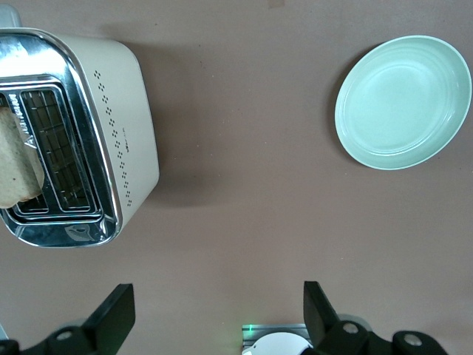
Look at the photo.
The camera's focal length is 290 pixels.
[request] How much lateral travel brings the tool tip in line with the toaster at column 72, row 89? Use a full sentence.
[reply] To line the gripper up with the toaster at column 72, row 89, it needs to move 0.157 meters to the left.
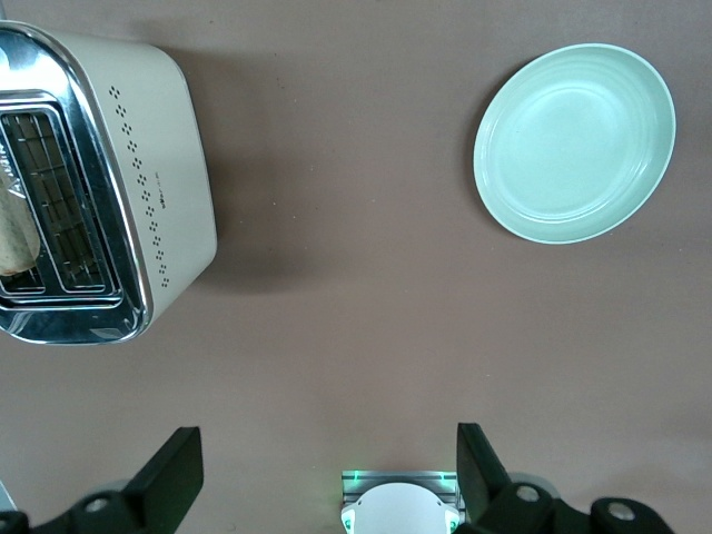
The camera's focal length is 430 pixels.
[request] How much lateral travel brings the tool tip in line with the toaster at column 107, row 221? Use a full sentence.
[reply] To line the gripper up with the toaster at column 107, row 221, it needs to move 0.185 meters to the left.
